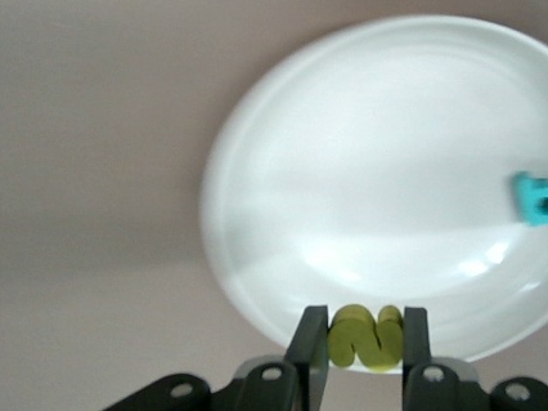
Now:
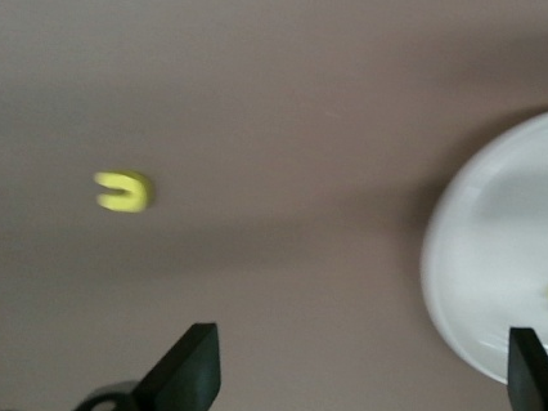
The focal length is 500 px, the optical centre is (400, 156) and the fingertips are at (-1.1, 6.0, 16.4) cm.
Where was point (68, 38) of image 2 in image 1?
out of view
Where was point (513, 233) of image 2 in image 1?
[332, 188]
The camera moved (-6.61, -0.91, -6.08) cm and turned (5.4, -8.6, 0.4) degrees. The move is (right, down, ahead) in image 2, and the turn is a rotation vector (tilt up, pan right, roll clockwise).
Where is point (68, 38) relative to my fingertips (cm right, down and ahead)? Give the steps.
Match in image 1: out of view, so can't triangulate
Estimated depth ~ 27.2 cm
Right of the camera ~ -18.3 cm
Down from the camera ~ -6.5 cm
Offset = (right, down, depth) - fingertips = (-18.3, -6.5, 27.2) - (-1.1, 6.0, 16.4) = (-17.2, -12.5, 10.8) cm
Between the fingers? no
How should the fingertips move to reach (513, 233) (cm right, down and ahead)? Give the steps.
Match in image 1: (332, 188)
Lens distortion: small
With the camera's turn undone = (332, 188) rotated by (-5.4, 8.6, -0.4) degrees = (408, 236)
Shift in x = 408 - 513 = -105 px
Pixels from centre = 408 - 400 = 8 px
Depth = (focal length * move right - pixels from centre * move ahead) / shift = (500 * (-6.61) - 8 * (-6.08)) / (-105) = (-3305 - (-48.64)) / (-105) = -3256.36 / (-105) = 31.0 cm
Right of the camera = (x - centre x) * depth / focal length = (513 - 400) * 31.0 / 500 = 7.0 cm
Down from the camera = (y - centre y) * depth / focal length = (233 - 156) * 31.0 / 500 = 4.8 cm
Offset = (right, down, depth) - fingertips = (7.0, 4.8, 31.0) - (-1.1, 6.0, 16.4) = (8.1, -1.2, 14.6) cm
Between the fingers? no
